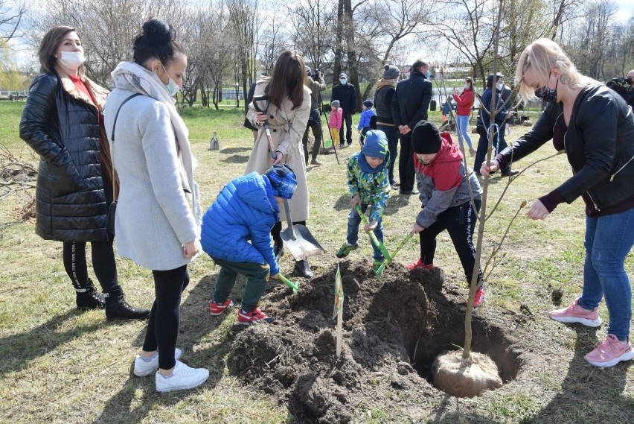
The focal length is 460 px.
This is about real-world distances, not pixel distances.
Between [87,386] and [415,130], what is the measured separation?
2.62 meters

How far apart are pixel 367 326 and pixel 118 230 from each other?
5.66 feet

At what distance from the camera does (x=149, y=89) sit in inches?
81.0

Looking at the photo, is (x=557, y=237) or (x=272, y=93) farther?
(x=557, y=237)

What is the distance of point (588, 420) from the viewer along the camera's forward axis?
91.7 inches

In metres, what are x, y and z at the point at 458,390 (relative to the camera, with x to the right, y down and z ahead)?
(0.85, 1.07, 2.74)

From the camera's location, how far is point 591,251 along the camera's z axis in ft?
8.97

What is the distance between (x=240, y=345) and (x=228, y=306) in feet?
2.15

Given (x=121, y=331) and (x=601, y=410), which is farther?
(x=121, y=331)

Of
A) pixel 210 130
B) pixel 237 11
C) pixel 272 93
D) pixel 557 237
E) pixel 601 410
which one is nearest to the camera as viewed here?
pixel 601 410

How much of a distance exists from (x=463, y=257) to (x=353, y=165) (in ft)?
3.91

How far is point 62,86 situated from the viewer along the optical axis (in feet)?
9.99

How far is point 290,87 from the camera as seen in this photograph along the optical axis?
3648 mm

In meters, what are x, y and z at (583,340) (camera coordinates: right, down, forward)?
(1.75, 0.84, 3.02)

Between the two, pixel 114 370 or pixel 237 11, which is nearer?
pixel 114 370

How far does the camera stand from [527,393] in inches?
99.5

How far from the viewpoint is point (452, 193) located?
3291 mm

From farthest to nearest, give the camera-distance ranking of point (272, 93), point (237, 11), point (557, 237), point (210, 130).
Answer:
point (237, 11), point (210, 130), point (557, 237), point (272, 93)

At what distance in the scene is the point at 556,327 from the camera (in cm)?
316

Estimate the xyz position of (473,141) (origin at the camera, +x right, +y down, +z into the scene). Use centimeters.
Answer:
(439, -196, 1281)

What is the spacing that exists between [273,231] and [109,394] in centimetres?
198

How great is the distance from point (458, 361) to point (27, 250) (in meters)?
4.40

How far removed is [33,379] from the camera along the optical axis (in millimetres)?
2746
